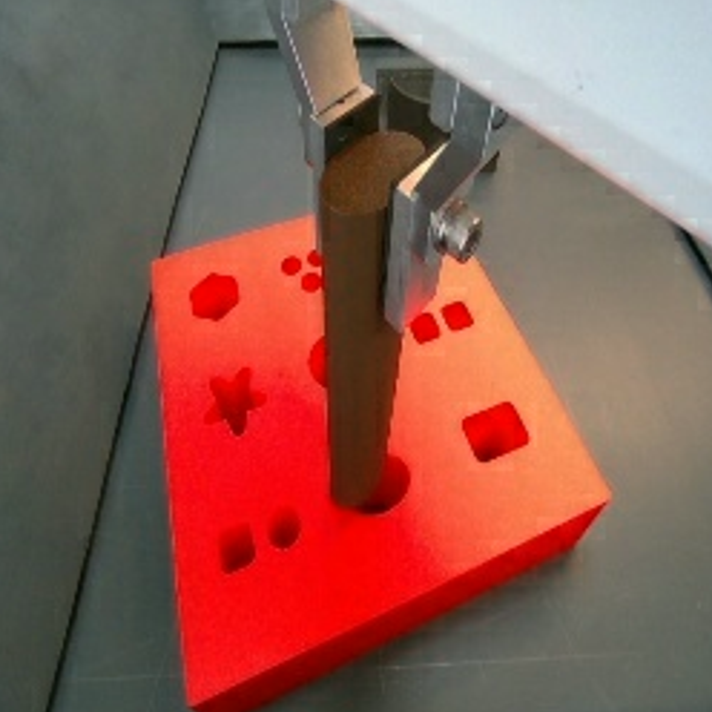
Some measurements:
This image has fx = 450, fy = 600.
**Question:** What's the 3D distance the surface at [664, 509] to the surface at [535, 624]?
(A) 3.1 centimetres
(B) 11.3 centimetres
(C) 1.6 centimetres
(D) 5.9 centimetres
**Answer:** B

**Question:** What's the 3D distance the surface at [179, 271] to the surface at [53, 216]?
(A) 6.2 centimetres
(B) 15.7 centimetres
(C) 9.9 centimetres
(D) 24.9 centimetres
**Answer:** C

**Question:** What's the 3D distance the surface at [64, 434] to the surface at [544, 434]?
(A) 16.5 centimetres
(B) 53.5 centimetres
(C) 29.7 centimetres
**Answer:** C

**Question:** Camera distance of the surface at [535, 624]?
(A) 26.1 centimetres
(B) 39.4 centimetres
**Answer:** A

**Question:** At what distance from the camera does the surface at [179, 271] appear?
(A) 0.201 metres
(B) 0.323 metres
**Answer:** B

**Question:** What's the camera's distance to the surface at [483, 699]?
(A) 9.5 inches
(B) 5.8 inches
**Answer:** A

